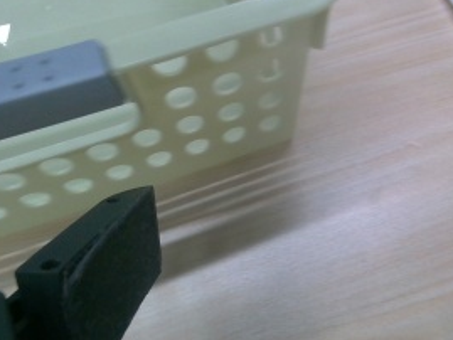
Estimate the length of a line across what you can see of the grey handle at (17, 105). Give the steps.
Physical size: about 1.5 cm
Edges: (6, 62), (24, 132)
Apparent size = sqrt((24 - 6)^2 + (132 - 62)^2) = 72 px
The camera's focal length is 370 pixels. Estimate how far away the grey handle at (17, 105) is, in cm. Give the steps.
Depth = focal length * physical size / apparent size = 370 * 1.5 / 72 = 7.7 cm
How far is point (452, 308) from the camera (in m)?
0.14
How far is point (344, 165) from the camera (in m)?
0.17
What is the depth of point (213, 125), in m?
0.13
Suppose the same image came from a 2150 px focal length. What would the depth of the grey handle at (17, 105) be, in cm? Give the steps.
Depth = focal length * physical size / apparent size = 2150 * 1.5 / 72 = 44.8 cm
